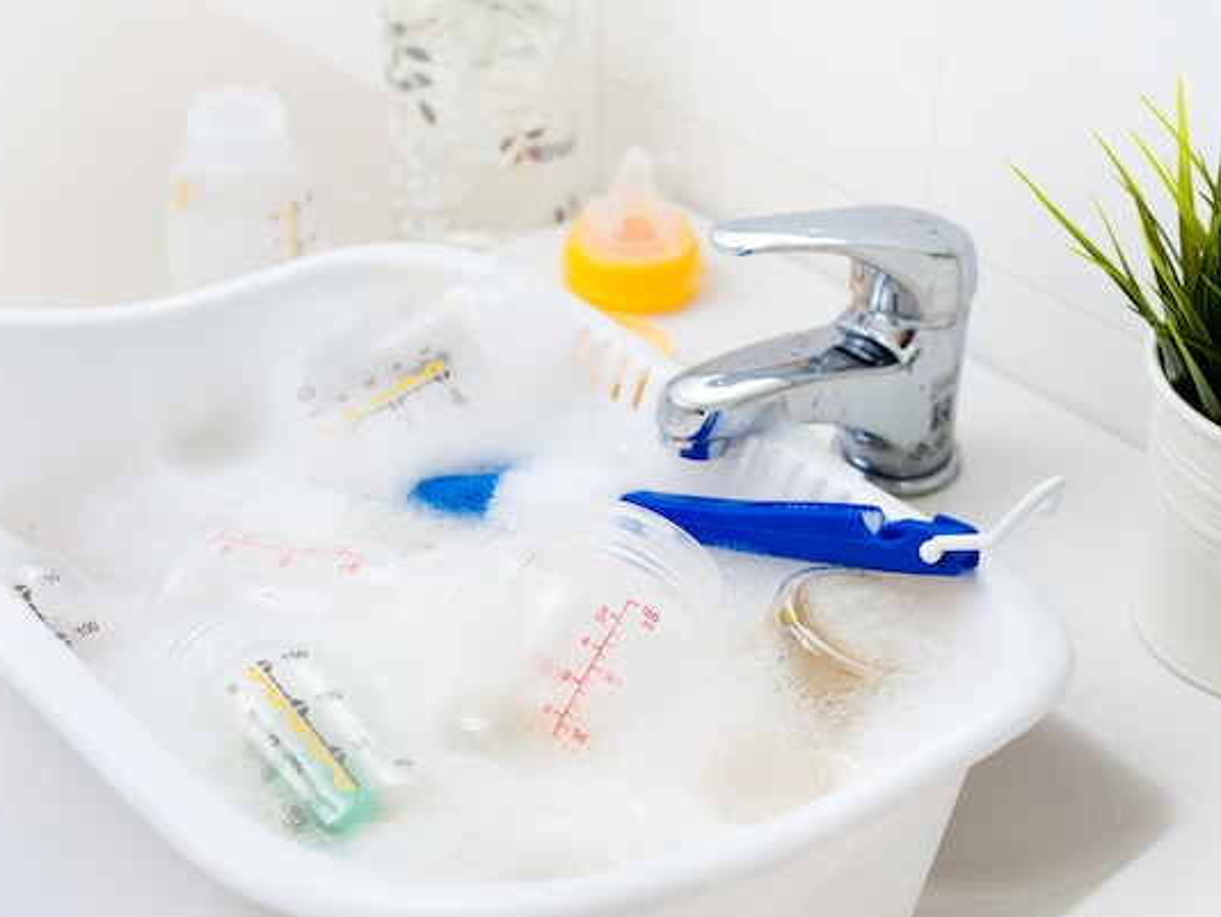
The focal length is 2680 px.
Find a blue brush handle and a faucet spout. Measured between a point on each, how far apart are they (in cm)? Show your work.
Blue brush handle: pixel (812, 529), depth ~ 96.2 cm
Faucet spout: pixel (847, 353), depth ~ 105.9 cm
Gap in the image plane ~ 7.0 cm
Depth gap = 105.9 - 96.2 = 9.7 cm
Straight-line distance = sqrt(gap in the image plane**2 + depth gap**2) = sqrt(7.0**2 + 9.7**2) = 12.0 cm
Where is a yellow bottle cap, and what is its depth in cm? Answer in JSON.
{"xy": [634, 248], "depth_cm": 122.9}
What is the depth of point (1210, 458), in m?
0.95
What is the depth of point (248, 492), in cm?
102.9
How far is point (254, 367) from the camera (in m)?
1.05
